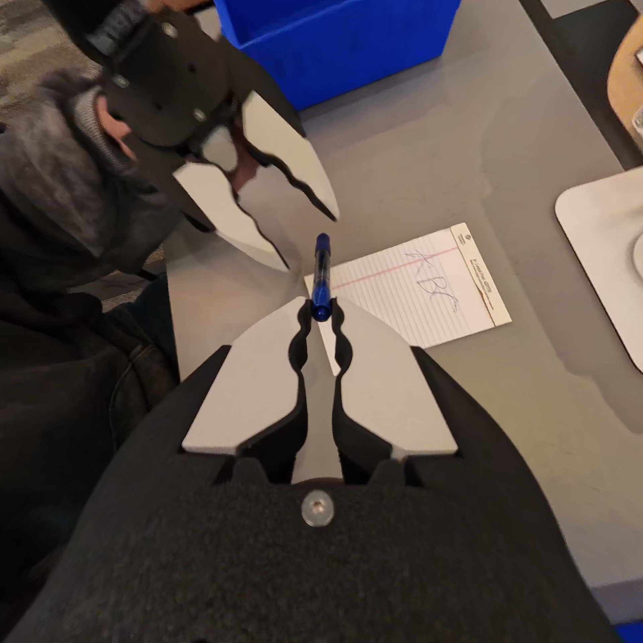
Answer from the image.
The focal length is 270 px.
Query: Are the camera and the blue pen at pixel column 322, row 275 separated by more than 3 in? (yes/no)
Result: yes
Query: What's the distance from my viewpoint to point column 102, row 140? Roughly is fine.
Result: 9 in
Query: How far back from the lens is point column 432, row 390? Roughly is fine.
Result: 3 in
Query: Which would the camera see as farther away: point column 61, row 404 or point column 125, row 85?
Result: point column 61, row 404
Query: If I drew a straight line from point column 539, row 15 to the blue pen at pixel column 322, row 275, how long would it be? Roughly is fine.
Result: 21 in
